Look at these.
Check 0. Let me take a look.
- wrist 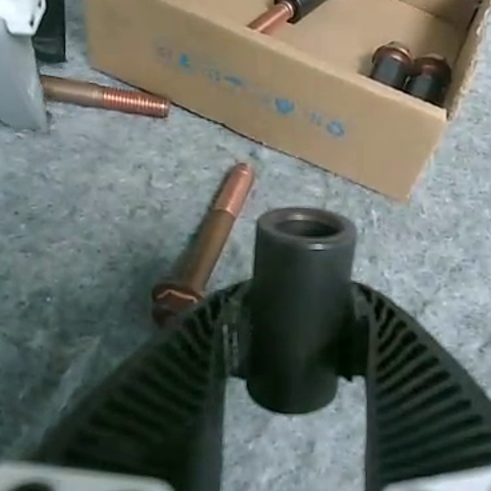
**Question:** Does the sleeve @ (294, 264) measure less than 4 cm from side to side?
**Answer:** Yes

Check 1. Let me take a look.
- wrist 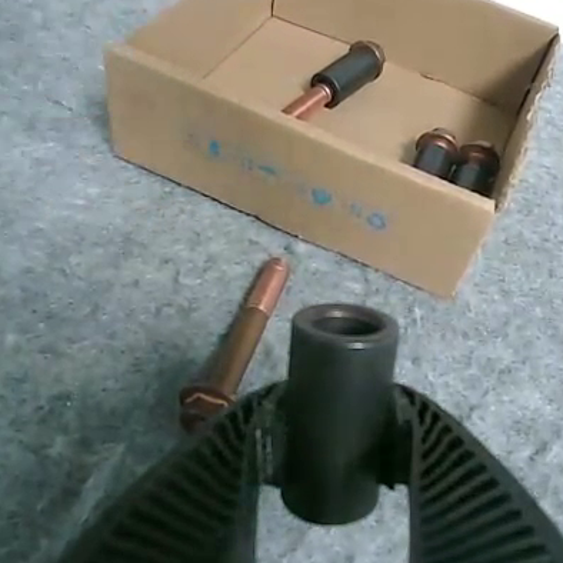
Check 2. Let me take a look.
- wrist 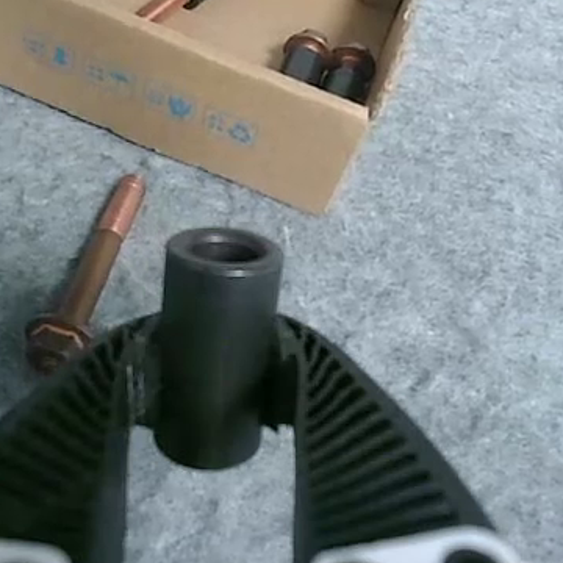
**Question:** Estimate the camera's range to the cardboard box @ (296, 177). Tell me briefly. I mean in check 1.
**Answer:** The depth is 24 cm.

